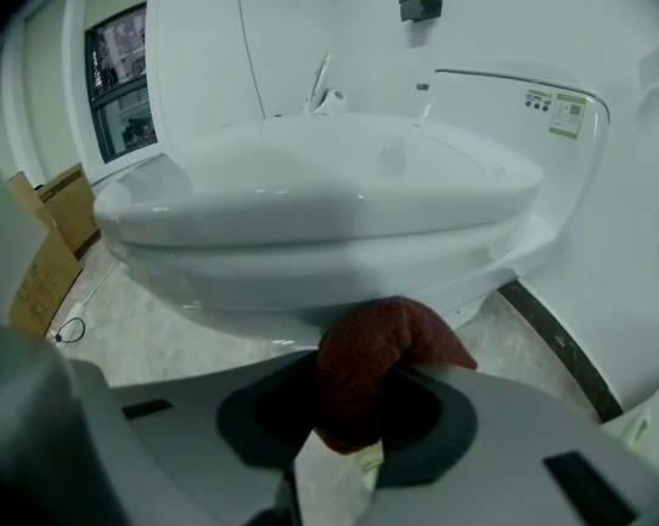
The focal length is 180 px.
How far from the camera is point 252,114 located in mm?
1249

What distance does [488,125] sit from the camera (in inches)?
8.55

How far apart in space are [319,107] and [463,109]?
785 mm

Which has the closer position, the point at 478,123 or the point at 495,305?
the point at 478,123

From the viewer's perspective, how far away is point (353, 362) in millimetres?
81

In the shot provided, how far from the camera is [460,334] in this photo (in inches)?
17.80

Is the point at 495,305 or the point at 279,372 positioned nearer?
the point at 279,372

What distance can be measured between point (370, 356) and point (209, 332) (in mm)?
567

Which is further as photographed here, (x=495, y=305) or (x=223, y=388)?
(x=495, y=305)

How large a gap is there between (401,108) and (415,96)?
106 millimetres

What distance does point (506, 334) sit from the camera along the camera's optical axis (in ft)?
1.399

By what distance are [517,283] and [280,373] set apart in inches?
31.83

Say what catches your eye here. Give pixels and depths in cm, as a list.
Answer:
- dark red cloth (371, 358): 8.0 cm

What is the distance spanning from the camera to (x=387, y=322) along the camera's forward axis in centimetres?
8.6

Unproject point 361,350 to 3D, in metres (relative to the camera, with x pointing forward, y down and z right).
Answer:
(0.082, 0.042, 0.015)

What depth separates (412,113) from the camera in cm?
68.8

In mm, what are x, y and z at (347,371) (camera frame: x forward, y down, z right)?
(81, 52, 8)

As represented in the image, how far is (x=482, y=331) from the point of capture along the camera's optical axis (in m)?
0.450
